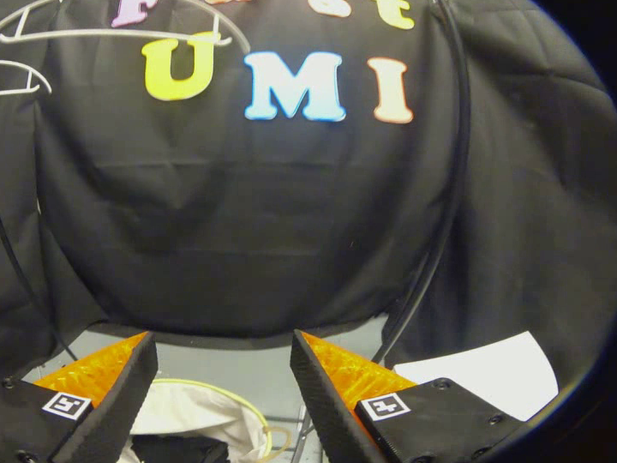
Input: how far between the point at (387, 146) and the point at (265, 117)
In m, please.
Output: About 0.433 m.
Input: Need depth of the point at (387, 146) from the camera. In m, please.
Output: About 0.896 m.
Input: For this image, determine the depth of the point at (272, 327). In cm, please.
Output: About 112.3 cm.
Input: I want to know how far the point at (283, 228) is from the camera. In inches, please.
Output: About 36.6 in.
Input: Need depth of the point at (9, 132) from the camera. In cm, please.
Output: About 43.1 cm.
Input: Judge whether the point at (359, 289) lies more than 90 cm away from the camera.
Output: Yes.
